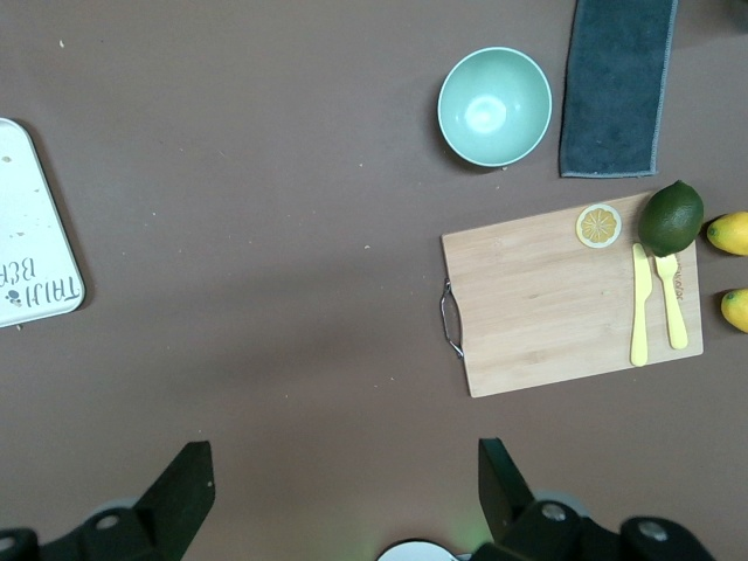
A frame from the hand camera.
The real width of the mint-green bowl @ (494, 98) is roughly 132 mm.
